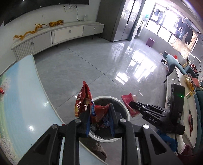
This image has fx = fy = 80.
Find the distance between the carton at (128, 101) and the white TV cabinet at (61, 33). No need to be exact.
51 inches
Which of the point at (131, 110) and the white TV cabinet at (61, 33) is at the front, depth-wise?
The point at (131, 110)
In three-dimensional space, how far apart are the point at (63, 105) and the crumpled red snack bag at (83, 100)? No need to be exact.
23 inches
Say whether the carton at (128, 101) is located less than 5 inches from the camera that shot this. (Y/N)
N
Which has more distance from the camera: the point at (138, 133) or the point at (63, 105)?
The point at (63, 105)
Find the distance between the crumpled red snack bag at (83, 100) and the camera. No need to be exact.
5 inches
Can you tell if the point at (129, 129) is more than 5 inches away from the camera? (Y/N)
N
